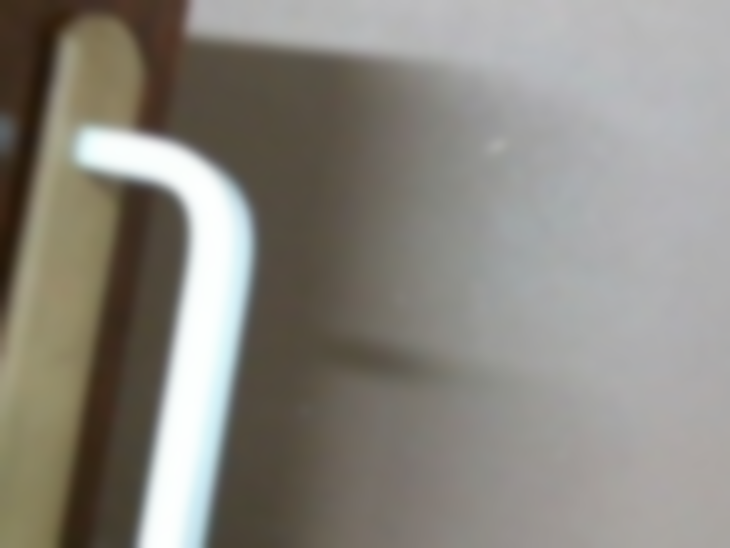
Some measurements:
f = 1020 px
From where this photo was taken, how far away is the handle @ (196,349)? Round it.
6 inches
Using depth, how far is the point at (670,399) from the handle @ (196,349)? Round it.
7 inches
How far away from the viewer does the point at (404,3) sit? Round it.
13 inches
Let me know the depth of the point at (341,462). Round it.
13 inches
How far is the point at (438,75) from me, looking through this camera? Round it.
13 inches
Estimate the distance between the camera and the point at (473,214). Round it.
12 inches
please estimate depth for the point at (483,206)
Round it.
12 inches
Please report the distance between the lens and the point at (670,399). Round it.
12 inches
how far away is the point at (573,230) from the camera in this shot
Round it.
12 inches
